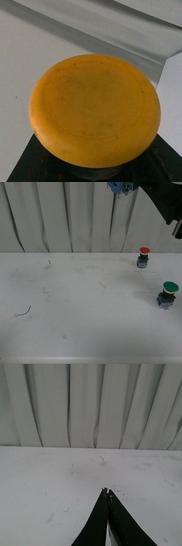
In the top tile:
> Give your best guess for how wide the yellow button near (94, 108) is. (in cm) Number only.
3.3
